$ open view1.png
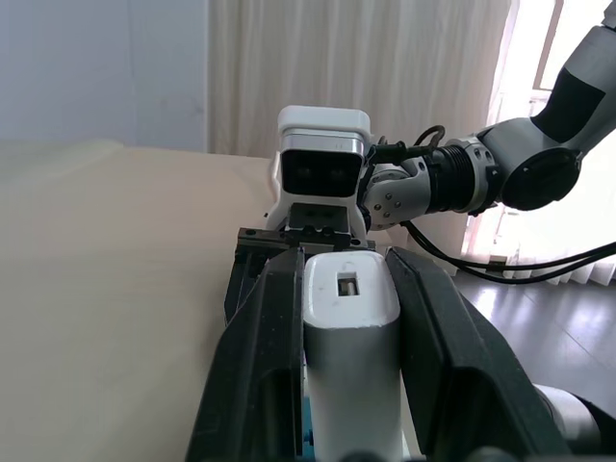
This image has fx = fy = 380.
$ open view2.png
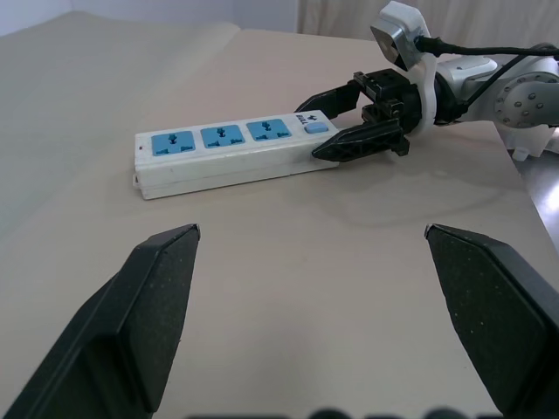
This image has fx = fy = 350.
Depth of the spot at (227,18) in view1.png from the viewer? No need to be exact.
1.3 m.
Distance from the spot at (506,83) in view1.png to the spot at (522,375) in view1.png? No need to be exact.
Roughly 1.5 m.
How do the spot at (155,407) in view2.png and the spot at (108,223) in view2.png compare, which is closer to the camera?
The spot at (155,407) in view2.png is nearer the lens.
